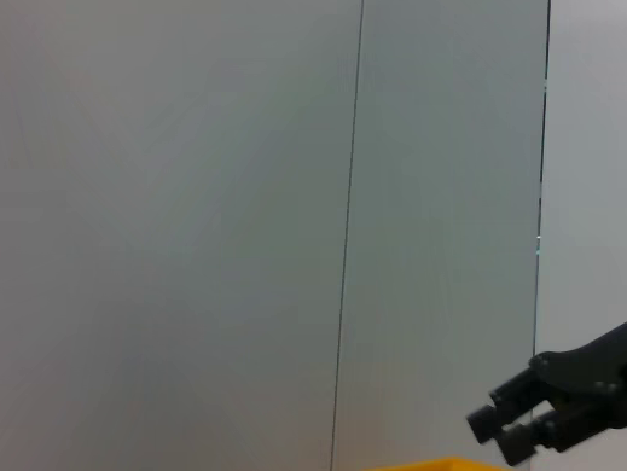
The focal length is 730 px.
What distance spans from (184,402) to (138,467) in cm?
5.7

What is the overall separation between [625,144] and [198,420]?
2.197ft

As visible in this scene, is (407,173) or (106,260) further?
(407,173)

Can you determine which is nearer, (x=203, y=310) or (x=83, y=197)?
(x=83, y=197)

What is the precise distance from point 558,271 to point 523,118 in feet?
0.67

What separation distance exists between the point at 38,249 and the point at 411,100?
0.45 meters

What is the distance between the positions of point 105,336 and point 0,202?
0.384ft

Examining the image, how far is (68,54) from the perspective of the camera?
1.607 ft

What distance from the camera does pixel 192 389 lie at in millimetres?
566

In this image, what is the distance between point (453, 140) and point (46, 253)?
514 millimetres

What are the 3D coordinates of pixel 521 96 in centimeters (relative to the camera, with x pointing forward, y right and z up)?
(97.0, 27.0, 18.2)

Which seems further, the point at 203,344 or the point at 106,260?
the point at 203,344

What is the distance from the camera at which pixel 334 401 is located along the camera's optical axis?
688 mm

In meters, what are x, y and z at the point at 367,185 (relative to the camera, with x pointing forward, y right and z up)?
(0.728, 0.054, 0.050)

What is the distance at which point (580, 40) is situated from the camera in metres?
1.00

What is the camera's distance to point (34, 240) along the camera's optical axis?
47.3cm

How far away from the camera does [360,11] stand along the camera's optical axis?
0.72 meters

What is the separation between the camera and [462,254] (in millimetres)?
860

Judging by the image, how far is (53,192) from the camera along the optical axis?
0.48 m

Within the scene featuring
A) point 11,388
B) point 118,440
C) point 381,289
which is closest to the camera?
point 11,388

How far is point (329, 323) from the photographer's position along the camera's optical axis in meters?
0.68

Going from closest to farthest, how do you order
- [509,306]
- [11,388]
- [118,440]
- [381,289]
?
1. [11,388]
2. [118,440]
3. [381,289]
4. [509,306]

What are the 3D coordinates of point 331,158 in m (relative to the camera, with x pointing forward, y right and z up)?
(0.688, 0.017, 0.072)
